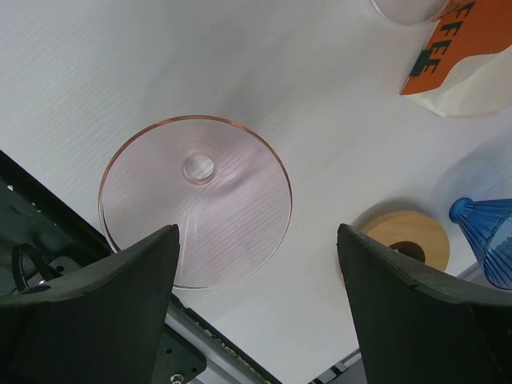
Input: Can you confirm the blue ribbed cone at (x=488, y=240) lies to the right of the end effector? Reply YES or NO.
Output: YES
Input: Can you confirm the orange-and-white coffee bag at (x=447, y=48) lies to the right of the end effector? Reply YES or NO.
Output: YES
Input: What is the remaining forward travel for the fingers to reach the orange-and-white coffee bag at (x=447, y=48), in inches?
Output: ~6 inches
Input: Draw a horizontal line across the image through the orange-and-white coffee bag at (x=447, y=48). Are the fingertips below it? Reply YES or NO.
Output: YES
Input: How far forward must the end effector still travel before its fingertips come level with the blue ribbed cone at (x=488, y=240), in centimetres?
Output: ~6 centimetres
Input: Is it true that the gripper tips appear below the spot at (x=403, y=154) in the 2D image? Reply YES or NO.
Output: YES
